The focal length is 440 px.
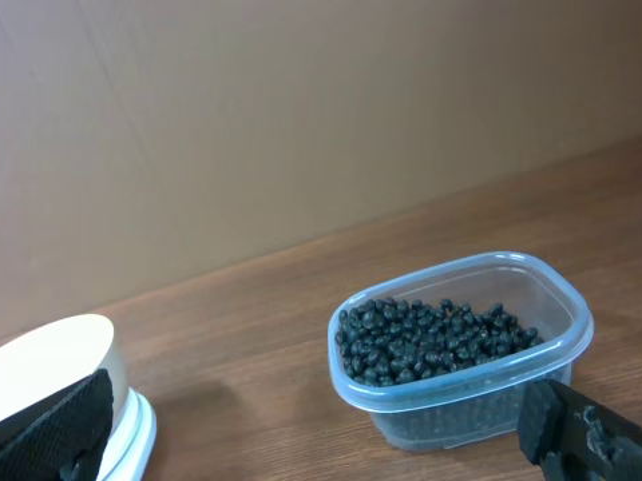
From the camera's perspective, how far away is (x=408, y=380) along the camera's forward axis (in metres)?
0.262

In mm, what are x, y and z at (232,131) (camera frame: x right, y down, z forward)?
(-117, -144, 572)

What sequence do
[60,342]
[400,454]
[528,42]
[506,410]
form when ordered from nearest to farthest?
[506,410] → [400,454] → [60,342] → [528,42]

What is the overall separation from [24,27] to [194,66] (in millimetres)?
200

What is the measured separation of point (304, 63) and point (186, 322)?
0.357 metres

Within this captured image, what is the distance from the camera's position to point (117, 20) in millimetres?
507

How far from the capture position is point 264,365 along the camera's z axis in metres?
0.423

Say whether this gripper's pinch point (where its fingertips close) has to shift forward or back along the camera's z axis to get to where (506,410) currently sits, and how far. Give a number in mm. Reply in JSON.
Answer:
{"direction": "forward", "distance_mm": 160}

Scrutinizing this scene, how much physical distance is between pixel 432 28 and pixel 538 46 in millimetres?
137

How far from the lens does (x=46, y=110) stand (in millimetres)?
553

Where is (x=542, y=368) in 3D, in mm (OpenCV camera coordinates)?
(120, 69, 232)

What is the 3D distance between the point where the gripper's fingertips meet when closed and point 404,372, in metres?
0.186

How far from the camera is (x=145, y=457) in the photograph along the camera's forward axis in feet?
1.148

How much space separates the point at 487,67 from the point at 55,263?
67.4 cm

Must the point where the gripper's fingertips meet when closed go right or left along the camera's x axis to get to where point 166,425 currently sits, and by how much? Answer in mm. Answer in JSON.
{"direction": "left", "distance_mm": 141}

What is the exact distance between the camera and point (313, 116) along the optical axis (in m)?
0.566

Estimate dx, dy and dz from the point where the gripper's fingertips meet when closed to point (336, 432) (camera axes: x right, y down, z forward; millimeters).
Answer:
(11, 109, 230)

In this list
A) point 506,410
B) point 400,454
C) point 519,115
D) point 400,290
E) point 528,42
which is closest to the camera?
point 506,410

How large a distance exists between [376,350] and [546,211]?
330mm

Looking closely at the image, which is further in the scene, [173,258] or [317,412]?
[173,258]

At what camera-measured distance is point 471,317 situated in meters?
0.313

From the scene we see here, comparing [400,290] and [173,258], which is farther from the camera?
[173,258]

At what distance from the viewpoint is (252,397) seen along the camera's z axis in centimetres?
38.8

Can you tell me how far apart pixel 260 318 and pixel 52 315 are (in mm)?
416

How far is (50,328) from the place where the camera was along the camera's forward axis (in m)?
0.401

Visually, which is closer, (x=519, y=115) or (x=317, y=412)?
(x=317, y=412)

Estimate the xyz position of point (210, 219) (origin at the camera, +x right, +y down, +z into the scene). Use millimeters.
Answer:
(-160, -30, 630)
